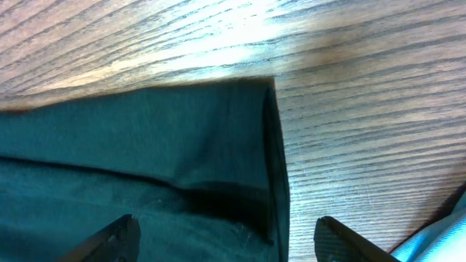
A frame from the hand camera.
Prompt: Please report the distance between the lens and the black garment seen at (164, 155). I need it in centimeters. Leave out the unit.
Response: 16.7

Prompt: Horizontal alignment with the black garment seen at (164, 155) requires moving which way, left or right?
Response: left

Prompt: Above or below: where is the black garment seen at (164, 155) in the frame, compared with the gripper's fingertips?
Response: above

